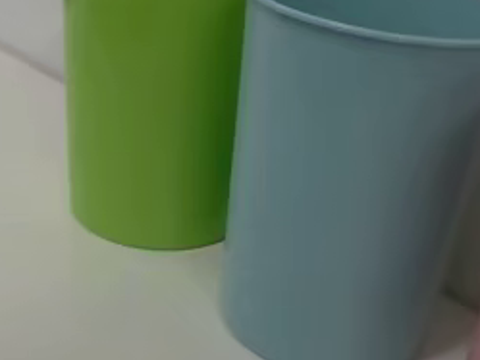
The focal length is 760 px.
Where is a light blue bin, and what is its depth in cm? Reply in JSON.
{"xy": [359, 131], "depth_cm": 39.1}
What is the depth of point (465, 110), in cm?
38.8
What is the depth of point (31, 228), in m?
0.60
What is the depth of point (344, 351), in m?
0.47
